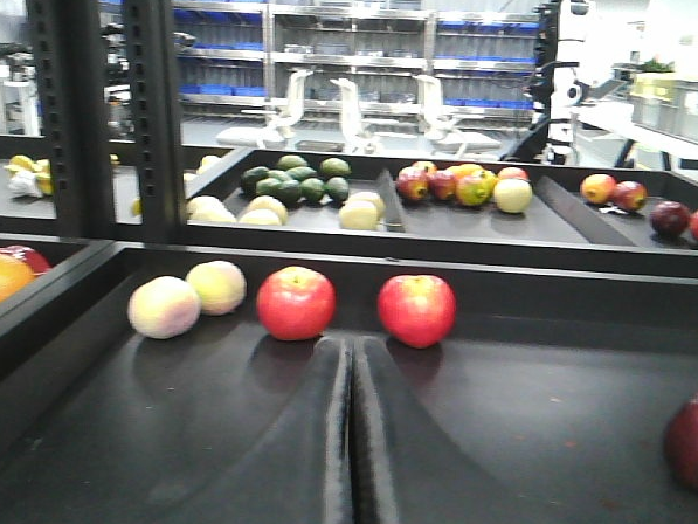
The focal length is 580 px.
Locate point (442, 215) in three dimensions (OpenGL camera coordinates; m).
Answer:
(0.210, 0.104, -1.303)

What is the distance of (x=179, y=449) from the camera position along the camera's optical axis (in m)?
0.549

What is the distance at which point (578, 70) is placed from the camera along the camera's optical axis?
2.141m

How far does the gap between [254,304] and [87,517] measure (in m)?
0.404

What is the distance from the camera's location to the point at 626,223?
51.33 inches

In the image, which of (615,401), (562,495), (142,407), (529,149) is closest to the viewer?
(562,495)

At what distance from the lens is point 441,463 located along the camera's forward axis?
7.5cm

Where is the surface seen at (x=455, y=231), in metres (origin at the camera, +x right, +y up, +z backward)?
(0.220, 0.065, -1.204)

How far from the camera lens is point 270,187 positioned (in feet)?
4.325

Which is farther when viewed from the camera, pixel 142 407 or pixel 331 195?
pixel 331 195

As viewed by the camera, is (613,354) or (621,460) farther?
(613,354)

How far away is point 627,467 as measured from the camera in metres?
0.549

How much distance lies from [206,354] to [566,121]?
6.262 feet

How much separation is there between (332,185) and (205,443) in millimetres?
871

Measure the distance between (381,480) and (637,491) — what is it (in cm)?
53.9

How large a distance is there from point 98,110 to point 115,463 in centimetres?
55.6

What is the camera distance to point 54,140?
2.742 ft

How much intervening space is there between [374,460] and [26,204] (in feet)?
4.566

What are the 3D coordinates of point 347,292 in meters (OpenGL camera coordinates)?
(-0.003, -0.045, -0.845)

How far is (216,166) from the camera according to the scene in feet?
4.467

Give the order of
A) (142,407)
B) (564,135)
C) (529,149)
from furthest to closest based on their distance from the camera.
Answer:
(529,149) → (564,135) → (142,407)

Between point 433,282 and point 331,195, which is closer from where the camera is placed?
point 433,282

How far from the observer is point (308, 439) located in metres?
0.080
